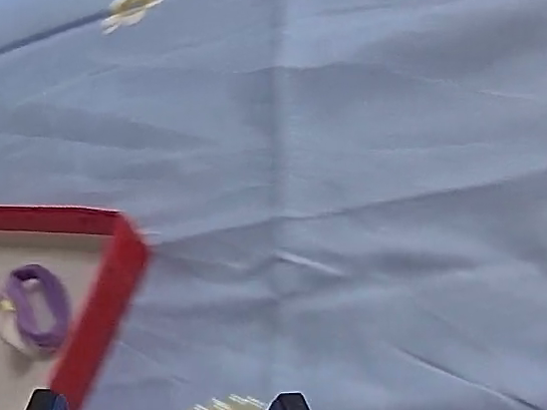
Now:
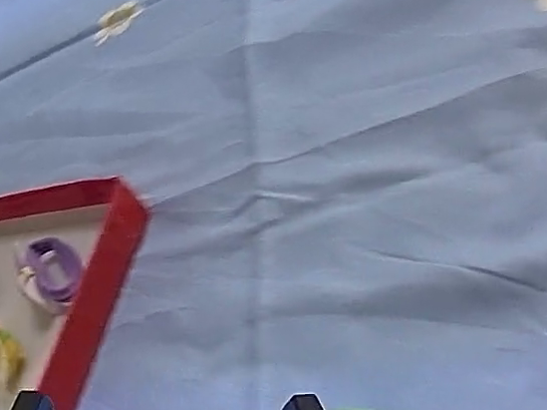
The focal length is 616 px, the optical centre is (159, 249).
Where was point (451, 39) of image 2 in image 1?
[513, 102]
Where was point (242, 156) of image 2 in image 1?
[262, 203]
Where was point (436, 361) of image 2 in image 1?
out of view
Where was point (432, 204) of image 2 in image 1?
[477, 305]
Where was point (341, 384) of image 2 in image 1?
out of view
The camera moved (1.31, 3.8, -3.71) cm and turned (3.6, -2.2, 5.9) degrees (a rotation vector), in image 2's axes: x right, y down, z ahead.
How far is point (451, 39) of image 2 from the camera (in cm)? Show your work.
Same point in image 1: (513, 102)
Lens distortion: too large to triangulate
Depth ≈ 26.8 cm
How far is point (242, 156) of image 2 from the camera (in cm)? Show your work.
Same point in image 1: (262, 203)
Lens distortion: small
Corrected for the turn = (262, 203) rotated by (-3.6, 2.2, -5.9) degrees = (283, 230)
Parallax in y = 230 - 156 = 74 px
Pixels from centre = 230 - 249 = -19 px
Depth = (focal length · move down - pixels from centre · move ahead) / parallax = (616 · 3.8 - (-19) · (-3.71)) / 74 = (2340.8 - 70.49) / 74 = 2270.31 / 74 = 30.7 cm
